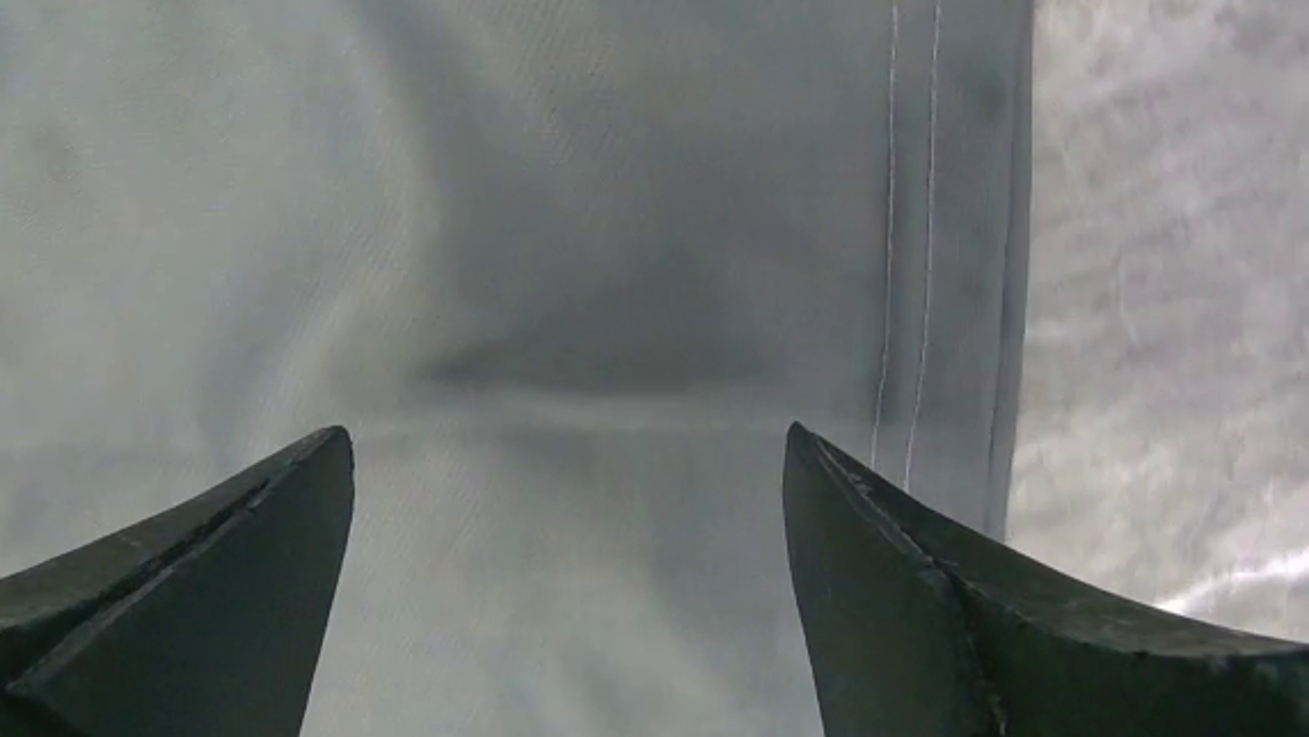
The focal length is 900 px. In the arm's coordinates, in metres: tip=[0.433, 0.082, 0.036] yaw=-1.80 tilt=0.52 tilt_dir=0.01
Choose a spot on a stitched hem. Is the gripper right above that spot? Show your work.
Stitched hem: at (943, 138)
Spot straight below the gripper: (582, 396)
Offset right in the picture ≈ 0.058 m
Offset up in the picture ≈ 0.050 m
Picture right, in the arm's axes = (cos(yaw), sin(yaw)) = (cos(-1.80), sin(-1.80)) = (-0.227, -0.974)
Picture up, in the arm's axes = (-sin(yaw), cos(yaw)) = (0.974, -0.227)
Move = offset right × picture right + offset up × picture up = 0.058 × (-0.227, -0.974) + 0.050 × (0.974, -0.227) = (0.036, -0.068) m
Target = tip + move = (0.433, 0.082) + (0.036, -0.068) = (0.469, 0.014) m
Length of the move = √(0.036² + (-0.068)²) = 0.077 m
Lined up (within 0.02 m)? 0.077 ≥ 0.02, so no
